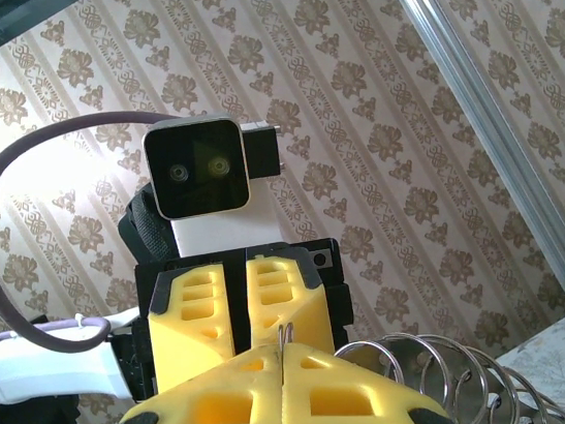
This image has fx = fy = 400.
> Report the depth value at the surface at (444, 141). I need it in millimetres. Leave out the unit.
757
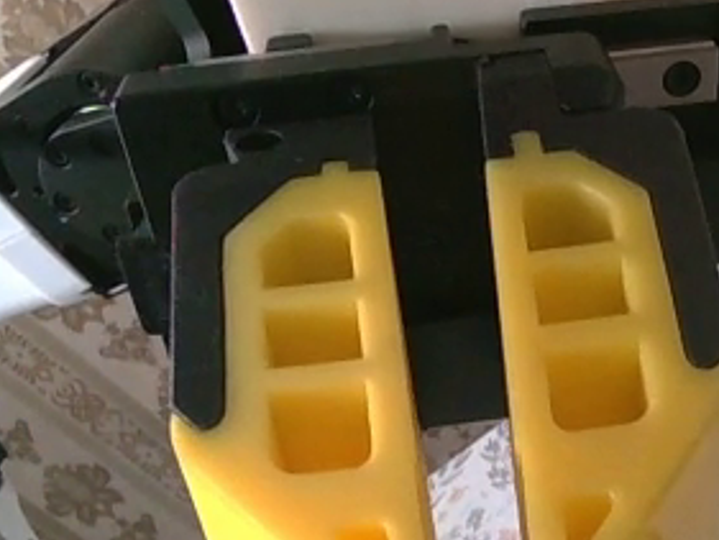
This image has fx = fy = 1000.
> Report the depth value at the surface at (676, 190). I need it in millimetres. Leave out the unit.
122
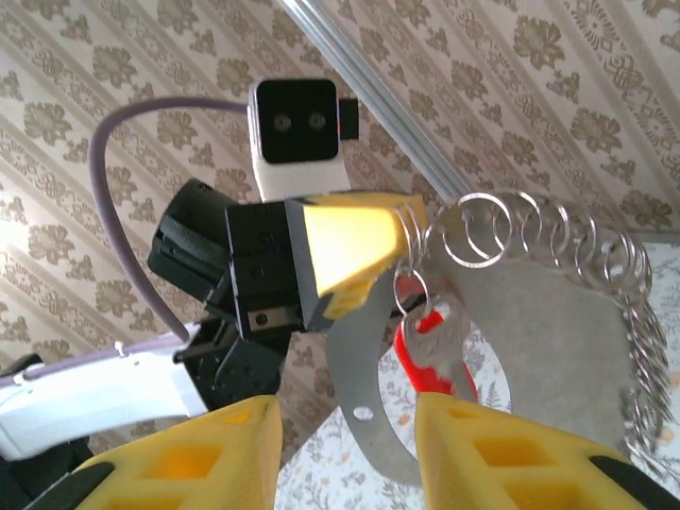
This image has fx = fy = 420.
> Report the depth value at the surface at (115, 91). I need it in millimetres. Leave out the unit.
692
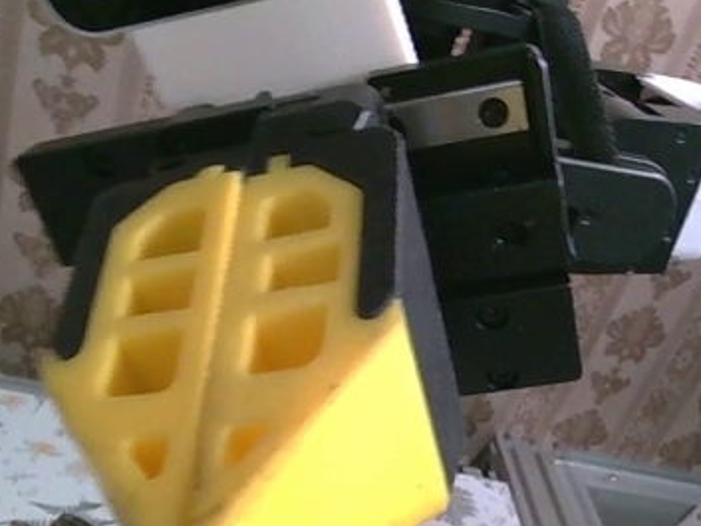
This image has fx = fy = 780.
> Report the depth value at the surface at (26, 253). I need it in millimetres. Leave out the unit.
699
